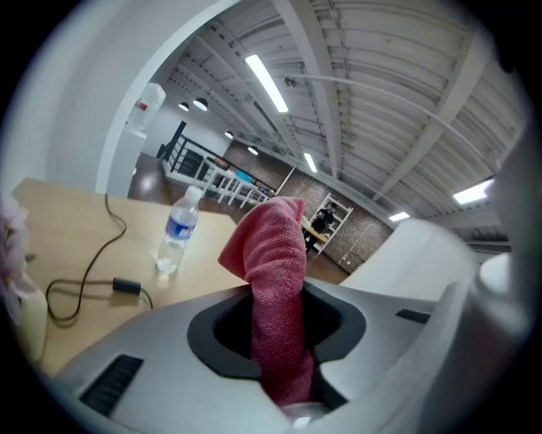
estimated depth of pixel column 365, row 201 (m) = 4.27
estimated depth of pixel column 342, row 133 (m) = 2.60
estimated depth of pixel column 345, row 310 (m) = 0.05
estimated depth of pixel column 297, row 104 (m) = 2.58
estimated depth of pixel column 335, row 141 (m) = 2.68
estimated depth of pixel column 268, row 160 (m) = 5.78
